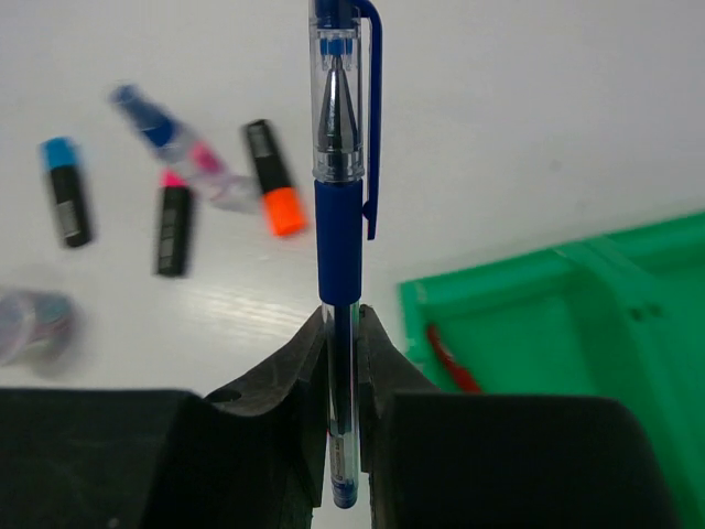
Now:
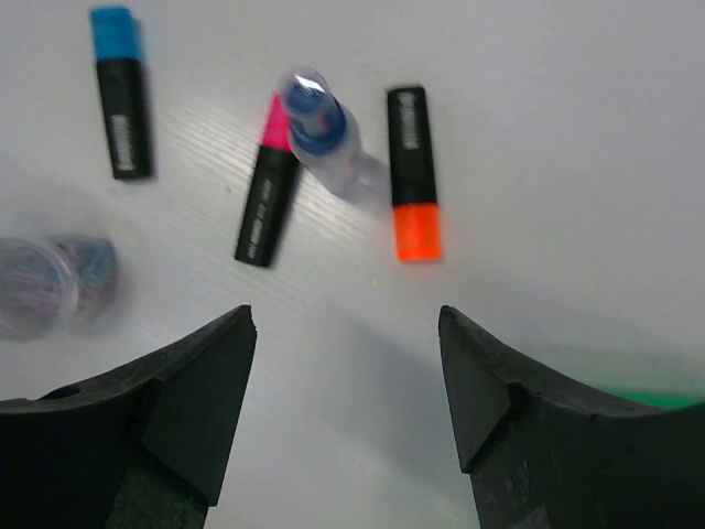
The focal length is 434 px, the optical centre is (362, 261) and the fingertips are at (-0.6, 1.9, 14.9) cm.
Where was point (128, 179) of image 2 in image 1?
[76, 246]
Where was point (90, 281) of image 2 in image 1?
[46, 318]
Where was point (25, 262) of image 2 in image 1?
out of view
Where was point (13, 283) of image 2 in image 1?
out of view
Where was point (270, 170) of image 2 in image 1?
[171, 202]
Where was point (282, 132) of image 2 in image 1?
[177, 180]
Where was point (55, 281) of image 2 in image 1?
[15, 320]
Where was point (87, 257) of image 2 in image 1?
[42, 300]
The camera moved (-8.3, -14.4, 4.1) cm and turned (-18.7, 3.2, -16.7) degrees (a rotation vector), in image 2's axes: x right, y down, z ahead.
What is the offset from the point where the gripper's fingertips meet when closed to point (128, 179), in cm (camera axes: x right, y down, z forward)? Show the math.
Match in image 1: (76, 246)
Lens distortion: small
With the camera's turn undone = (76, 246) rotated by (18.7, -3.2, 16.7) degrees = (49, -6)
Parallax in y = -6 − 179 = -185 px
Pixels from centre = -6 − 261 = -267 px
Depth = (focal length × move down − pixels from centre × move ahead) ÷ parallax = (434 × (-14.4) − (-267) × 4.1) ÷ (-185) = (-6249.6 − (-1094.7)) ÷ (-185) = -5154.9 ÷ (-185) = 27.9 cm
Right of the camera ≈ -15.2 cm
Down from the camera ≈ -5.3 cm
From the fingertips = (right, down, depth) − fingertips = (-15.2, -5.3, 27.9) − (-0.6, 1.9, 14.9) = (-14.6, -7.2, 13.0) cm
Is that point where the fingertips would close? no
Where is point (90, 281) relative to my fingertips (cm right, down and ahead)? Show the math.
Match in image 1: (46, 318)
Lens distortion: small
With the camera's turn undone = (46, 318) rotated by (18.7, -3.2, 16.7) degrees = (9, 69)
Parallax in y = 69 − 281 = -212 px
Pixels from centre = 69 − 261 = -192 px
Depth = (focal length × move down − pixels from centre × move ahead) ÷ parallax = (434 × (-14.4) − (-192) × 4.1) ÷ (-212) = (-6249.6 − (-787.2)) ÷ (-212) = -5462.4 ÷ (-212) = 25.8 cm
Right of the camera = (x − centre x) × depth ÷ focal length = (90 − 362) × 25.8 ÷ 434 = -16.2 cm
Down from the camera = (y − centre y) × depth ÷ focal length = (281 − 261) × 25.8 ÷ 434 = 1.2 cm
From the fingertips = (right, down, depth) − fingertips = (-16.2, 1.2, 25.8) − (-0.6, 1.9, 14.9) = (-15.6, -0.7, 10.9) cm
Is that point where the fingertips would close? no
